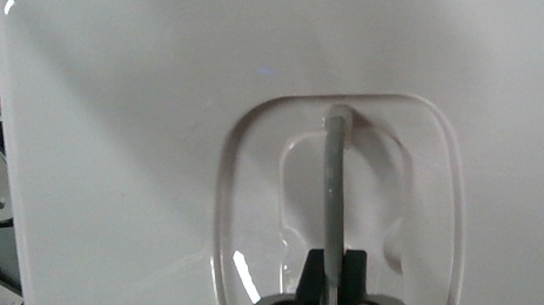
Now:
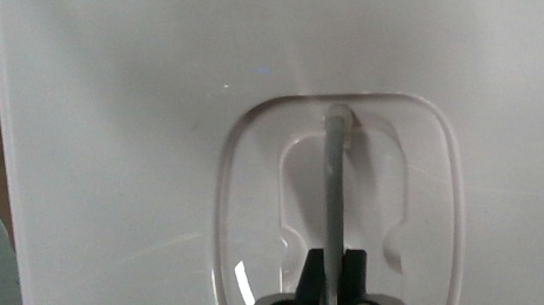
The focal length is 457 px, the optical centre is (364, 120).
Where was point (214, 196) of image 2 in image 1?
moved
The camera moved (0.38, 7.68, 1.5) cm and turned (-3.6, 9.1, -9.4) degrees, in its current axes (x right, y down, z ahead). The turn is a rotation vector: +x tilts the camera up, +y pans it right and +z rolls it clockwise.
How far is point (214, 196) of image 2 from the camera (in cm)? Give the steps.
Match in image 1: it moved, so can't triangulate
Depth ≈ 16.9 cm
